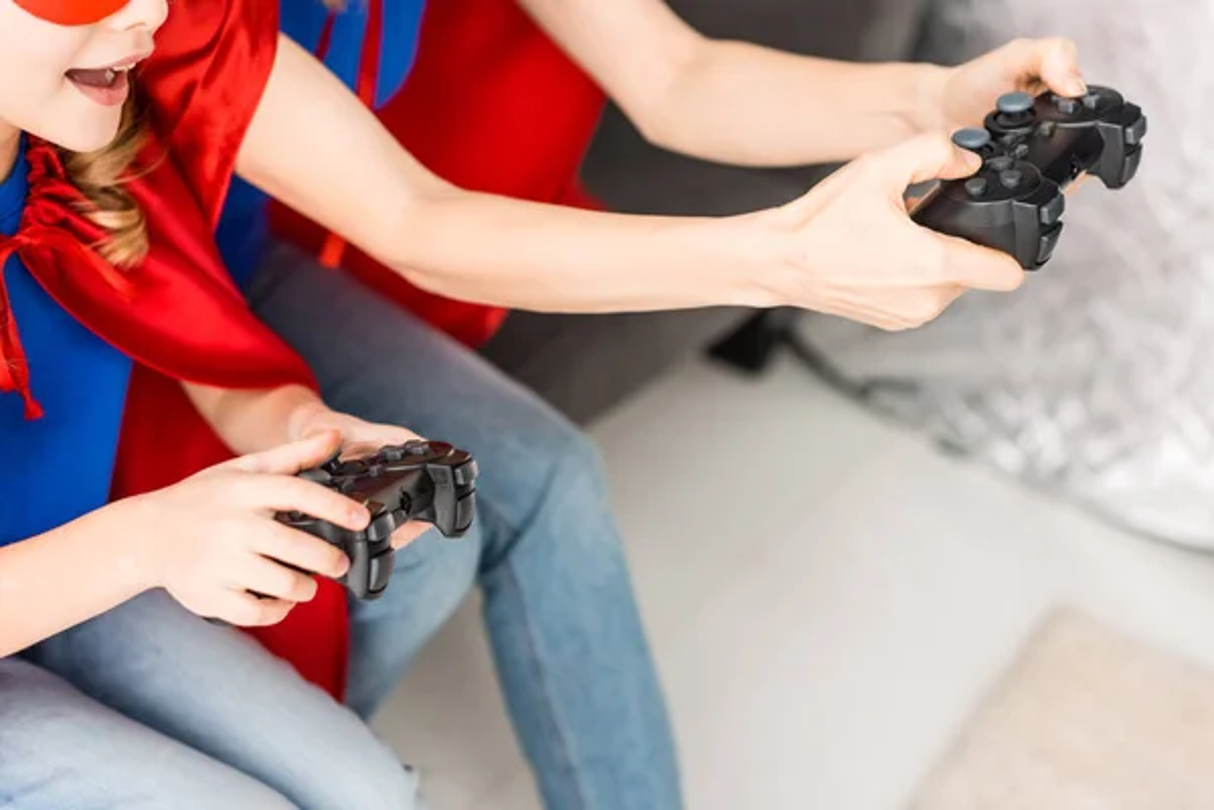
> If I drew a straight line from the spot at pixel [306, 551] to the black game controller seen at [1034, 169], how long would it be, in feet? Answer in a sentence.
The real-world distance between the spot at pixel [306, 551] and the black game controller seen at [1034, 169] is approximately 1.6 feet.
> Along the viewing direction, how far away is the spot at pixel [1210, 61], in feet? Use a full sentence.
The distance between the camera and the spot at pixel [1210, 61] comes out to 6.5 feet.
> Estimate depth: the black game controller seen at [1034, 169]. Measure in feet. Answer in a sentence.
The black game controller seen at [1034, 169] sits 4.4 feet from the camera.
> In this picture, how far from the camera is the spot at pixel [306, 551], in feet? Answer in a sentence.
The camera is separated from the spot at pixel [306, 551] by 4.2 feet.
